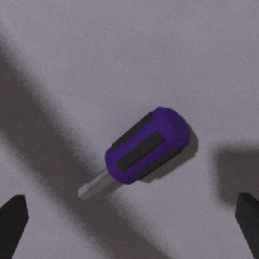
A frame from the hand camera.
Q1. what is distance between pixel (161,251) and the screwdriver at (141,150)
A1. 113mm

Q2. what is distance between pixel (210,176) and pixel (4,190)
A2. 139mm

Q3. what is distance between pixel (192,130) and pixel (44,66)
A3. 78mm

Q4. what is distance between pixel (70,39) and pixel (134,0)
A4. 33mm

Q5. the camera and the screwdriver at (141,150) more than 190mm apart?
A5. nope

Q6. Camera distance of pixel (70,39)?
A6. 115mm

